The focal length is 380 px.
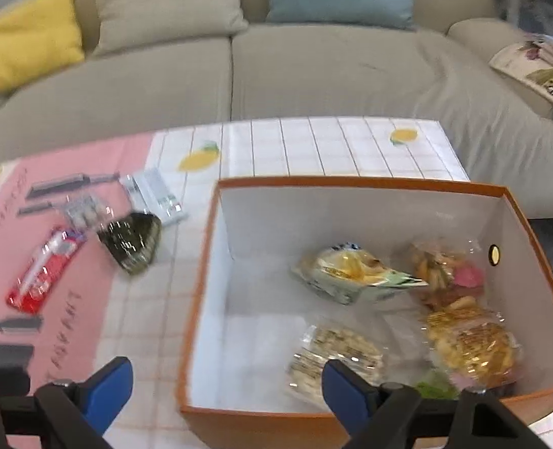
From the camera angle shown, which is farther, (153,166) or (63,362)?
(153,166)

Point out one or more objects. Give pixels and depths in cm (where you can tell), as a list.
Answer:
- yellow chip bag (473,344): 25.8 cm
- orange box (370,305)
- peanut pack (333,352)
- beige sofa (234,60): 86.4 cm

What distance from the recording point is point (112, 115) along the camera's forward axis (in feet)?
2.272

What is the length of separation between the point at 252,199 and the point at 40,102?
0.766m

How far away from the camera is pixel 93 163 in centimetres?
58.0

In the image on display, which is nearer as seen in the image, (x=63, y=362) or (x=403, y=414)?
(x=403, y=414)

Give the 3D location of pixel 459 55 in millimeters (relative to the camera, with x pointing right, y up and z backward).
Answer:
(501, 466, -873)

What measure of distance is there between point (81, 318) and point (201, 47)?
77.5 centimetres

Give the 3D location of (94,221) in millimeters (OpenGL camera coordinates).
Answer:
(-236, 9, -460)

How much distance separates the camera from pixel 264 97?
2.321ft

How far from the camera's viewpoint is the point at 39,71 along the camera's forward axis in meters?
0.902

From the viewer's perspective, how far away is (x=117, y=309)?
1.242 feet

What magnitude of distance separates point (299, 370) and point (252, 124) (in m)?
0.440

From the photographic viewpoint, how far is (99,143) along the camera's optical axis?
0.625 m

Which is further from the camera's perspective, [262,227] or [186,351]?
[262,227]

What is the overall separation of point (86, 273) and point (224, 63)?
63.1cm

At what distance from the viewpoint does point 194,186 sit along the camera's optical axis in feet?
1.696

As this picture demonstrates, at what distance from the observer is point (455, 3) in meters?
1.070
